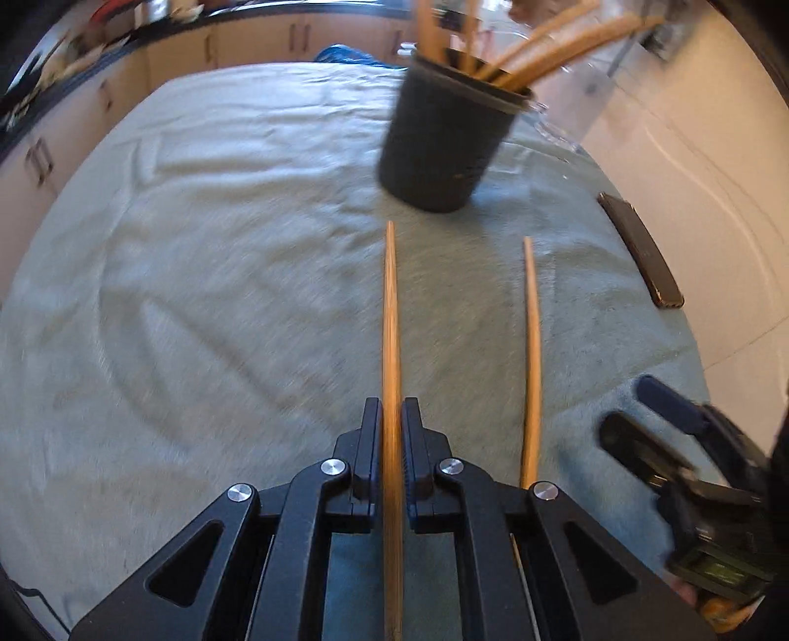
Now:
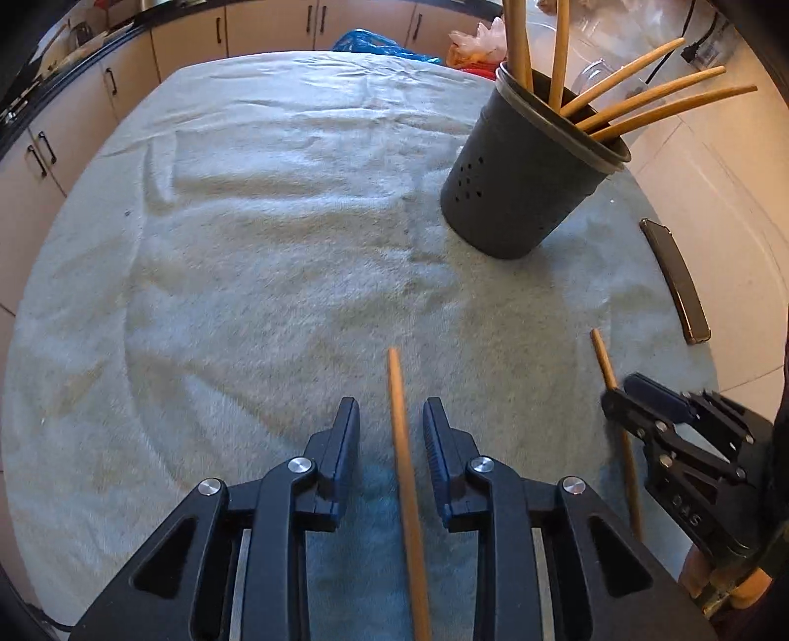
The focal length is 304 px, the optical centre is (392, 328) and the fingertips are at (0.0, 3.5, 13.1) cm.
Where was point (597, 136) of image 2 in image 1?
[504, 86]
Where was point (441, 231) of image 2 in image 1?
[373, 191]
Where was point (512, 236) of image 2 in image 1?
[440, 190]
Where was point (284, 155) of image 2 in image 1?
[247, 143]
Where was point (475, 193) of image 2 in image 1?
[395, 151]
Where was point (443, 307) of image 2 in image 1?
[366, 246]
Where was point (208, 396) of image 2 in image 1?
[164, 324]
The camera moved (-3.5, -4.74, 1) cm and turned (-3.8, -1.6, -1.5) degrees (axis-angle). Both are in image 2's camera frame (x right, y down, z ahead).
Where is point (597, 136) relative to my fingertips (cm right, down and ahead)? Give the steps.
Same point in image 1: (504, 86)
Lens distortion: too large to triangulate
Depth ≈ 11.2 cm
Right of the camera ≈ 11.3 cm
Down from the camera ≈ -10.5 cm
From the fingertips = (right, down, depth) − fingertips = (11.3, -10.5, 11.2) − (0.0, 3.5, 13.1) = (11.3, -14.0, -1.9) cm
If I closed now, would that point be between the fingertips? no
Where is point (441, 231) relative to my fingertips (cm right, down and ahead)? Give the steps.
Same point in image 1: (373, 191)
Lens distortion: too large to triangulate
Depth ≈ 17.6 cm
Right of the camera ≈ 3.0 cm
Down from the camera ≈ -5.8 cm
From the fingertips = (right, down, depth) − fingertips = (3.0, -5.8, 17.6) − (0.0, 3.5, 13.1) = (3.0, -9.3, 4.5) cm
If I closed now, would that point be between the fingertips? no
